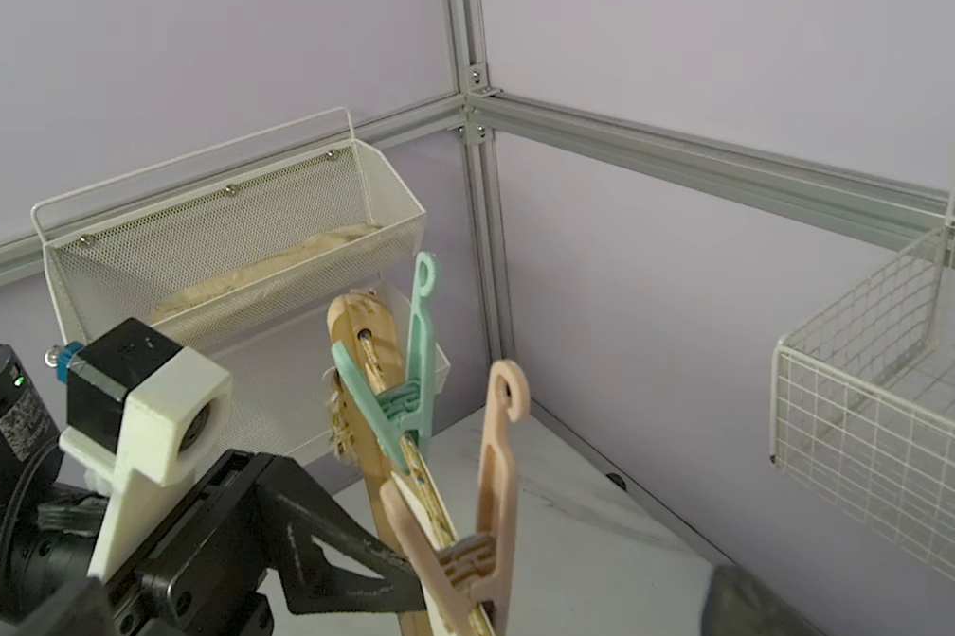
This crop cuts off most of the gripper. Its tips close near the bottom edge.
<question>whats the distance gripper tips -> the teal plastic clothespin near (400,411)</question>
<answer>12 cm</answer>
<question>I want to know how far the peach clothespin near (462,573) is from the camera.</question>
<answer>17 cm</answer>
<question>Which way to the peach clothespin near (462,573) from the tool tip, left or right?</question>
<answer>Right</answer>
